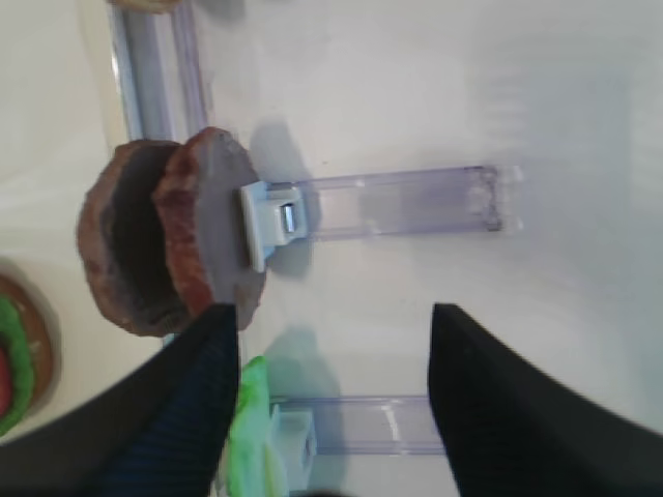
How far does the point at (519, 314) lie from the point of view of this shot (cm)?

Roughly 26.9cm from the viewpoint.

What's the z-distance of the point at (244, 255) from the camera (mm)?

234mm or so.

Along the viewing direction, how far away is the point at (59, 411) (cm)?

About 32.2cm.

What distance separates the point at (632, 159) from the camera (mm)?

Close to 248mm.

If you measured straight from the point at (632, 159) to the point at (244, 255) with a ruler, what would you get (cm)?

19.2cm

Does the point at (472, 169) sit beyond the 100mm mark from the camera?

yes

